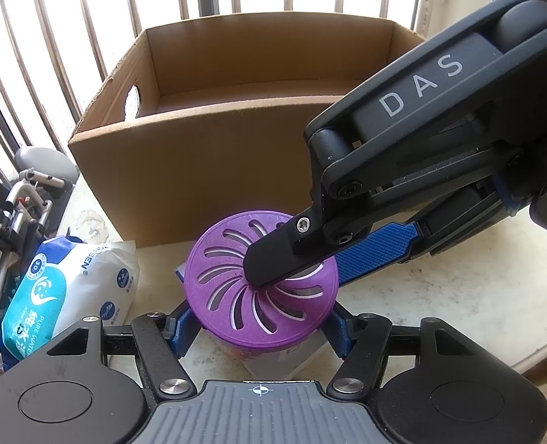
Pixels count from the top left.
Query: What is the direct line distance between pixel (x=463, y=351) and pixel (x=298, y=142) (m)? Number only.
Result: 0.127
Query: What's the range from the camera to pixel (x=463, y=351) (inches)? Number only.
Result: 2.7
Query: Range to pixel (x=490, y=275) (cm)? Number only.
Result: 20.6
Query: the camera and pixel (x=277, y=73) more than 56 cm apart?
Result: no
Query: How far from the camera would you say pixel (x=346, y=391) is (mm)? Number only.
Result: 59
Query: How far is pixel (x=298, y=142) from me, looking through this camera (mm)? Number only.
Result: 155
